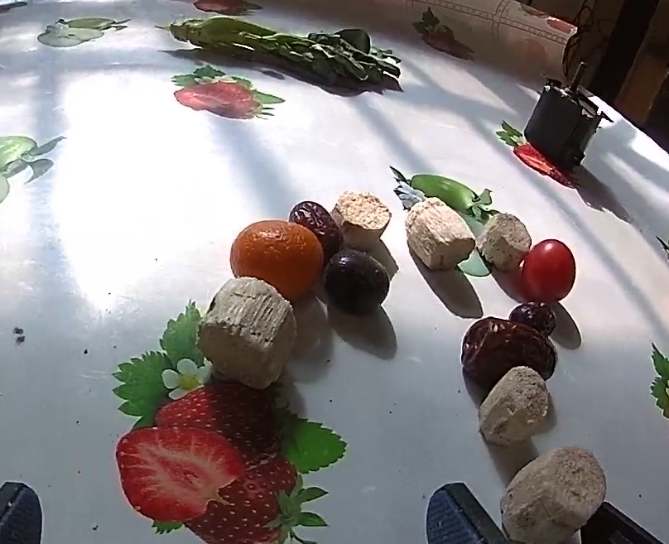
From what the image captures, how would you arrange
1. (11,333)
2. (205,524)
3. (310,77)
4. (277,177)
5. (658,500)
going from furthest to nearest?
(310,77)
(277,177)
(658,500)
(11,333)
(205,524)

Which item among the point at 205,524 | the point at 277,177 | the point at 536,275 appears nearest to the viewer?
the point at 205,524

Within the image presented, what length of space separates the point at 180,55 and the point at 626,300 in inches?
14.57

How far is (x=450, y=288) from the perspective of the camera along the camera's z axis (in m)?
0.24

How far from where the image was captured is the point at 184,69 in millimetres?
353

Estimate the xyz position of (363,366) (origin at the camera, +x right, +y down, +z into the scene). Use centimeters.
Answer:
(1.2, 3.6, 19.3)

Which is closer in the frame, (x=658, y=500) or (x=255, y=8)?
(x=658, y=500)

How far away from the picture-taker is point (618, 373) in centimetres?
23.8

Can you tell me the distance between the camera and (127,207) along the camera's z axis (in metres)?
0.22

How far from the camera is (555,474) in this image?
0.485 ft

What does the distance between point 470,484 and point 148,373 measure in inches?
4.81

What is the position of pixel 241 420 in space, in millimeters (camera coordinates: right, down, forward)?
(-30, 49, 162)

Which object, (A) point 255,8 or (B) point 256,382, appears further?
(A) point 255,8

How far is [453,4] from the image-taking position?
0.58m

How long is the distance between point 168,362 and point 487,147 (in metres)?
0.31

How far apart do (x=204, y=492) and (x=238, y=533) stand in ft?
0.06

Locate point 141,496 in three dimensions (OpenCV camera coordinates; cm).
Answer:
(-5.6, 6.7, 13.3)

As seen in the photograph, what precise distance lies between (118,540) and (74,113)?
255 mm

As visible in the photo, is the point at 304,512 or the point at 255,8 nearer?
the point at 304,512

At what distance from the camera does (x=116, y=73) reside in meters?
0.33

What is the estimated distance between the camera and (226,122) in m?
0.30

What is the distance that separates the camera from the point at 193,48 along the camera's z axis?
1.280 ft

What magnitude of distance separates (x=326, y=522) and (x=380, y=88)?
0.35 meters
